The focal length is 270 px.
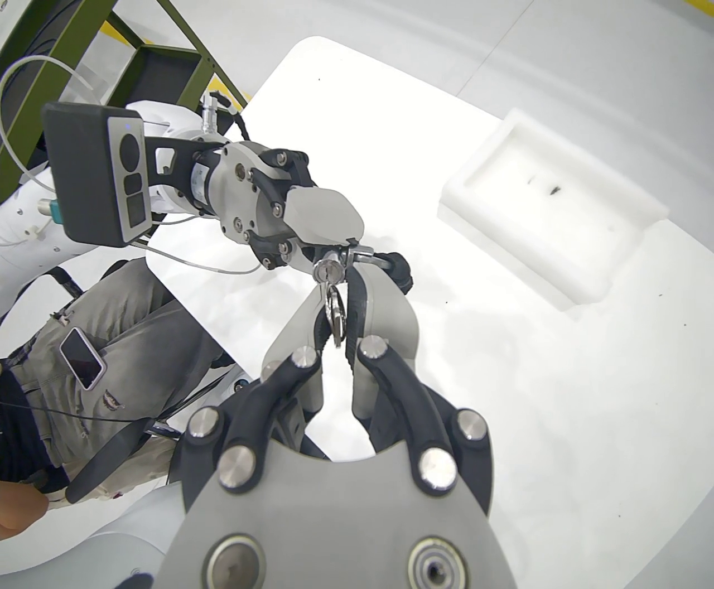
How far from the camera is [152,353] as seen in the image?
0.61 metres

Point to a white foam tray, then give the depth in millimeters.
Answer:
(558, 278), 348 millimeters

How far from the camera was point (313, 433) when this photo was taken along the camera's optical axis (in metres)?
0.43

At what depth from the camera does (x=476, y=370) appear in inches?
15.27

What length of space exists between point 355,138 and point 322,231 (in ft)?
1.29

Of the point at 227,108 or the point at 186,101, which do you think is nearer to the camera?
the point at 227,108

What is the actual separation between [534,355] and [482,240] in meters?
0.19

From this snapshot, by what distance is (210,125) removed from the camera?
0.749 feet

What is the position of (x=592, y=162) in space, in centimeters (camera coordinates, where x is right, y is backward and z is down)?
(34.0, -33.0, -16.8)

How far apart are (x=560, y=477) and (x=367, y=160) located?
1.876 ft

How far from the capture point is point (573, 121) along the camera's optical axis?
3.093 feet

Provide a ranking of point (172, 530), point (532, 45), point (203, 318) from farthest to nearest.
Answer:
1. point (532, 45)
2. point (203, 318)
3. point (172, 530)

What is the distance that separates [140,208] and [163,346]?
22.97 inches

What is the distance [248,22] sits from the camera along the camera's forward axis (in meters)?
1.39

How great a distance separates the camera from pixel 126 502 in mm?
1232

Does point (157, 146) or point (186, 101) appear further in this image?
point (186, 101)

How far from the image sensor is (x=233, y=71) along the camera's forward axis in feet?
4.48

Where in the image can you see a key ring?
(336, 321)

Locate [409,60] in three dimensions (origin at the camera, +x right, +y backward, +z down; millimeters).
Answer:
(299, -1137, -1015)
